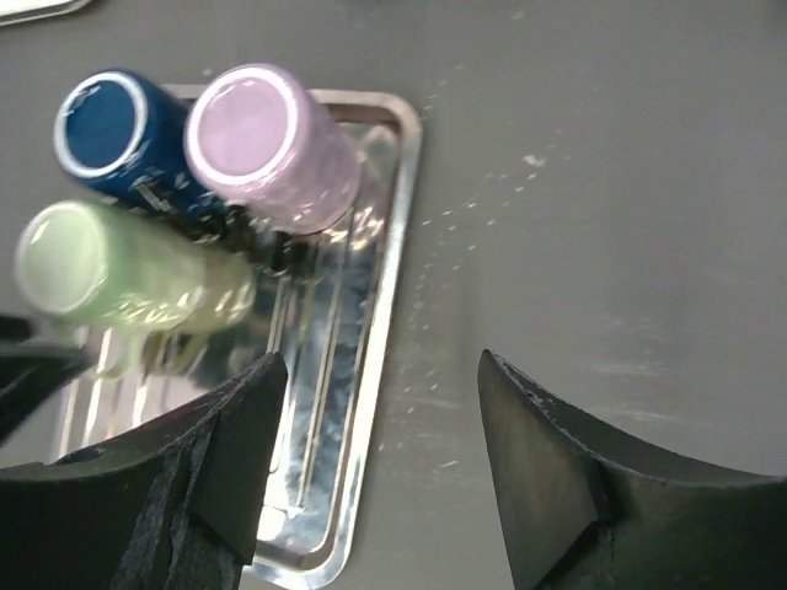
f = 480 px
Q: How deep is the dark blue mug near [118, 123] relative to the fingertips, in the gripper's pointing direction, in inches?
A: Approximately 7.9 in.
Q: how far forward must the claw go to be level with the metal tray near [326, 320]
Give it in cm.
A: Approximately 13.1 cm.
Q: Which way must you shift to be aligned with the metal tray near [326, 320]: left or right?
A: Left.
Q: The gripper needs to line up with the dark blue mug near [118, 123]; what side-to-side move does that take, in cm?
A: Left 17.0 cm.
